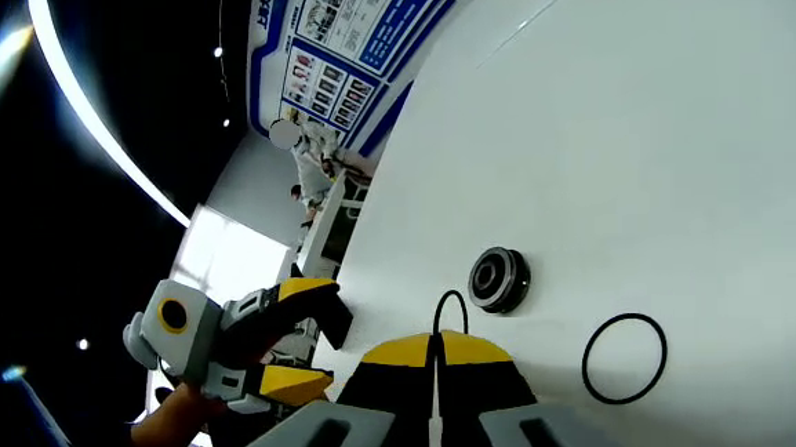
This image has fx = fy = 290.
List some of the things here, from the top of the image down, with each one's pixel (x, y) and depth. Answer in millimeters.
blue white wall poster: [327, 90]; 2947 mm
black metal bearing: [500, 279]; 170 mm

